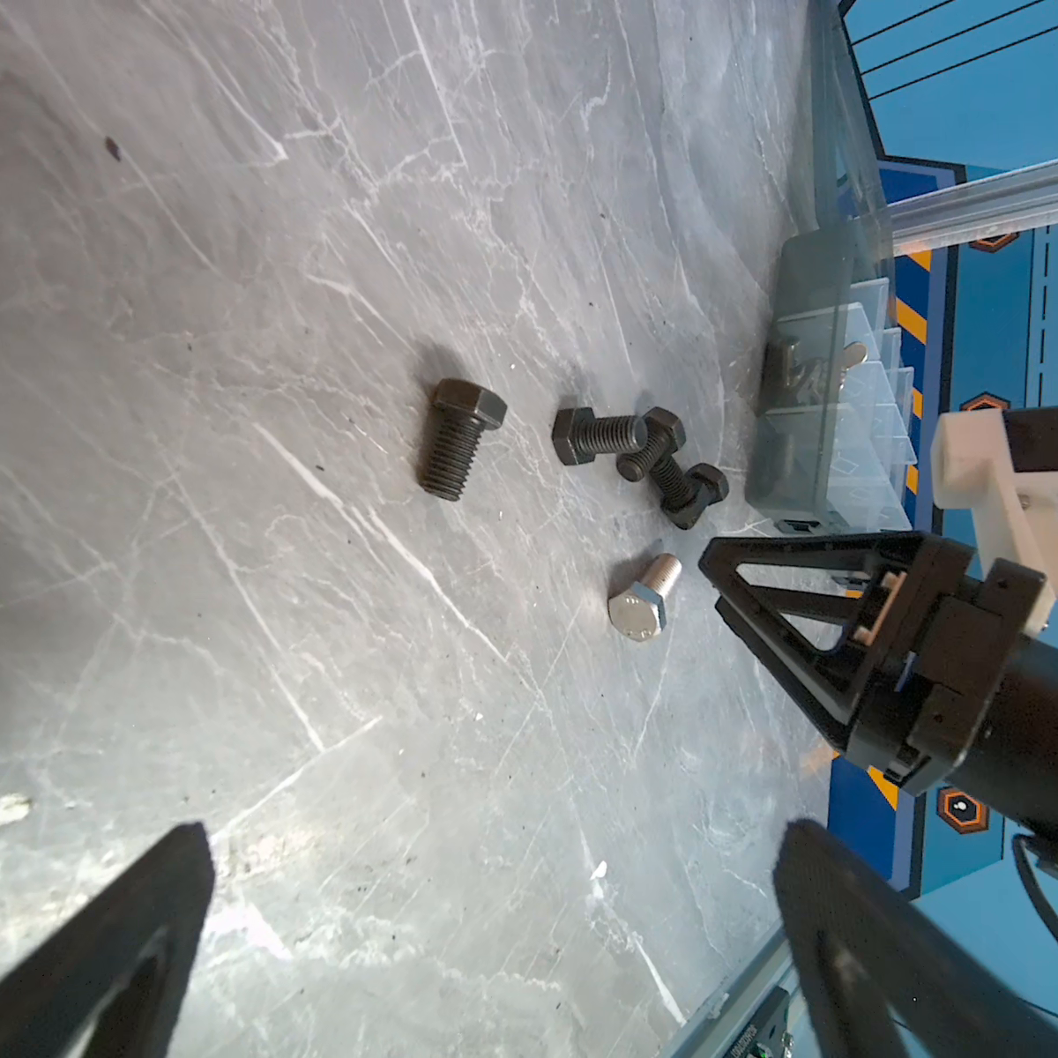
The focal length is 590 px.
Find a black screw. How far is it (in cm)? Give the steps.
Pixel: (468, 409)
Opposite edges: (429, 492), (478, 385)
Apparent size = sqrt((478 - 429)^2 + (492 - 385)^2) = 118 px
True size ≈ 3.5 cm
Depth = focal length * true size / apparent size = 590 * 3.5 / 118 = 17.5 cm
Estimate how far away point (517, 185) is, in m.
0.22
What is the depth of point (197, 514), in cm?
14.2
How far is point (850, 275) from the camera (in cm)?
39.6
